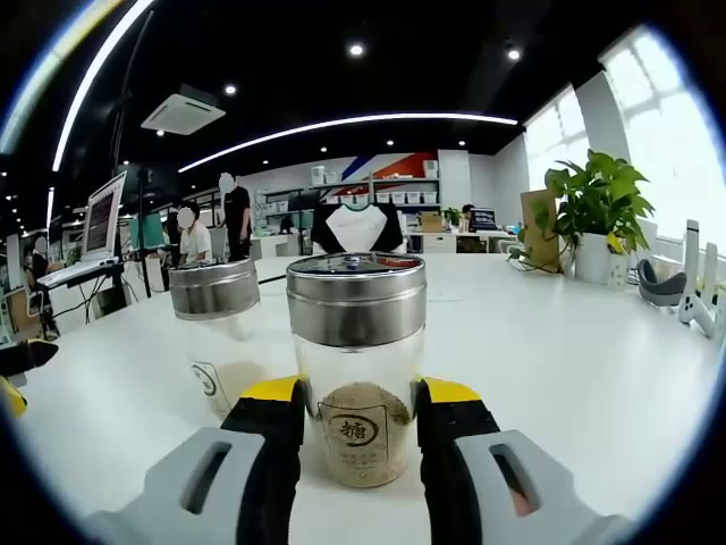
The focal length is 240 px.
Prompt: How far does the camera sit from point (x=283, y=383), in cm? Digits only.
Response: 9.4

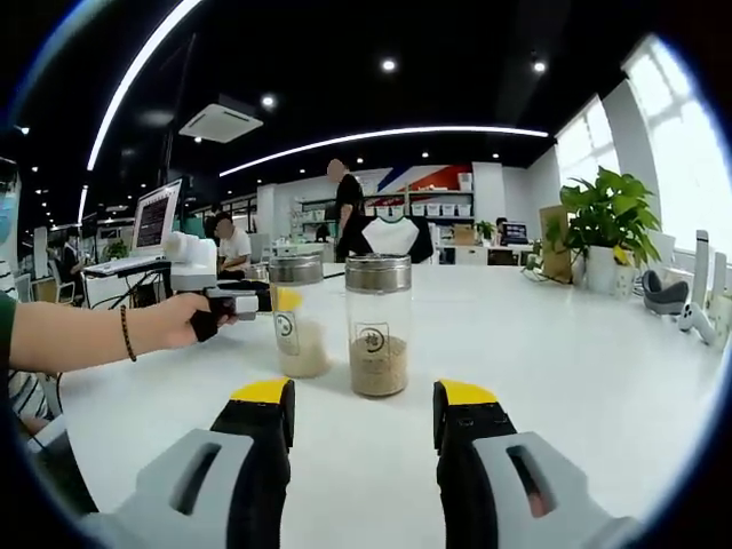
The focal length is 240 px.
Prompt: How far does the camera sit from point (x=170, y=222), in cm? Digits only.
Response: 54.5

